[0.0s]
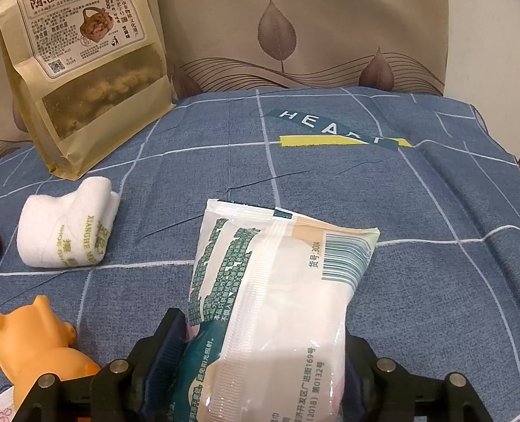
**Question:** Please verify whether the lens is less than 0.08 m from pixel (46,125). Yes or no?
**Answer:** no

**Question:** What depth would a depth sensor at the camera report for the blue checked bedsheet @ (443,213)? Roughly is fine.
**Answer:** That's 0.16 m.

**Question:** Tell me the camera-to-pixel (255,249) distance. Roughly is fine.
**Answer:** That's 0.10 m.

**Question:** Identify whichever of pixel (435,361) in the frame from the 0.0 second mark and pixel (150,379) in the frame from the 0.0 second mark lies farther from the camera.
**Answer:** Pixel (435,361) in the frame from the 0.0 second mark lies farther out.

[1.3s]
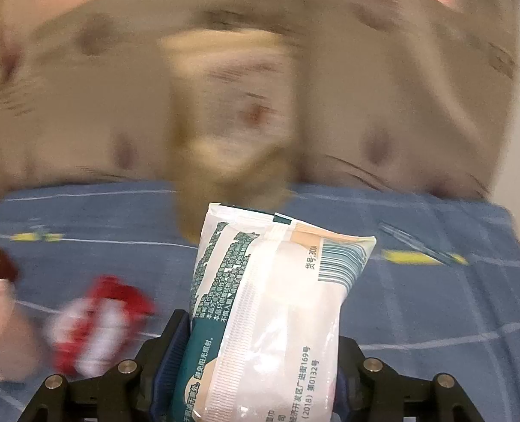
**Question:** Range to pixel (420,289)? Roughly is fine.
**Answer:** Somewhere near 0.26 m.

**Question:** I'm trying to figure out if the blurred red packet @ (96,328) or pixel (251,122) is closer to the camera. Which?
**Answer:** Pretty sure it's the blurred red packet @ (96,328).

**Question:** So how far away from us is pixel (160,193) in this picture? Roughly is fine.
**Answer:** About 0.41 m from the camera.

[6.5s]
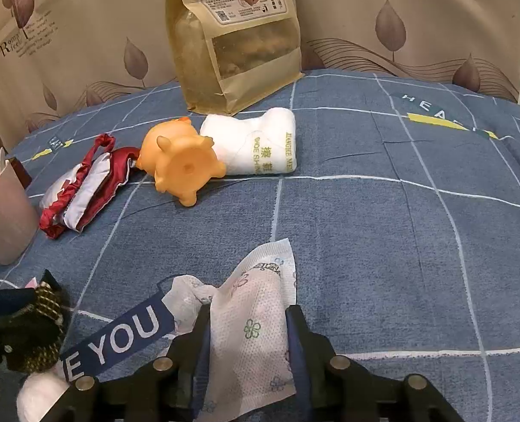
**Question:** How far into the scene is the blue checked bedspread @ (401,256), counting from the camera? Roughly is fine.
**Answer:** Close to 0.14 m.

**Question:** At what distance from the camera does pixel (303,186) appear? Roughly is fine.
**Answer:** Pixel (303,186) sits about 0.19 m away.

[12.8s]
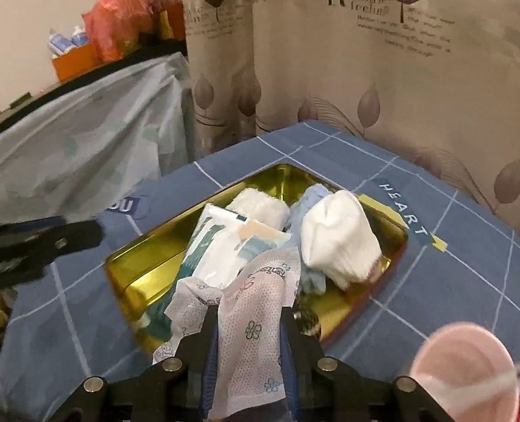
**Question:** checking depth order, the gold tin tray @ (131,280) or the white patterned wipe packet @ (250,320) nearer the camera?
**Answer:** The white patterned wipe packet is closer.

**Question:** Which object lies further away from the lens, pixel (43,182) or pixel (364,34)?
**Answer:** My answer is pixel (43,182).

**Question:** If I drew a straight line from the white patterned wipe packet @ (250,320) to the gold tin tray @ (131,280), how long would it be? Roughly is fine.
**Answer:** 0.18 m or so.

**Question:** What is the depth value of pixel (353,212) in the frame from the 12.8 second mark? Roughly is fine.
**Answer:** It's about 0.21 m away.

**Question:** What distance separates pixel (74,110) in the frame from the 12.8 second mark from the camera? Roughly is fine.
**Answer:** Somewhere near 0.52 m.

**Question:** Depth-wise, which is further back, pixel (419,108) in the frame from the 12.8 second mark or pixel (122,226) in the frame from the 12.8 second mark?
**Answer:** Pixel (419,108) in the frame from the 12.8 second mark is more distant.

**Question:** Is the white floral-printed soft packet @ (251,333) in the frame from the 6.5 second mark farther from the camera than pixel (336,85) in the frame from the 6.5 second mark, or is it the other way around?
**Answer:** That would be pixel (336,85) in the frame from the 6.5 second mark.

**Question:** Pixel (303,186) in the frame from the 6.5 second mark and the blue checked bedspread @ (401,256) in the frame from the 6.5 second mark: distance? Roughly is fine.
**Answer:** They're about 0.08 m apart.

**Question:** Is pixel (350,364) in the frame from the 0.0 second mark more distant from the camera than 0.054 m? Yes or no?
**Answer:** yes

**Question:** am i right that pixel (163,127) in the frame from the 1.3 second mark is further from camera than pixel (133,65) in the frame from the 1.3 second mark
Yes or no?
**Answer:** yes

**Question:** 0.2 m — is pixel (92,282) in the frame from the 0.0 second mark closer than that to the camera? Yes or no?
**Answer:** yes

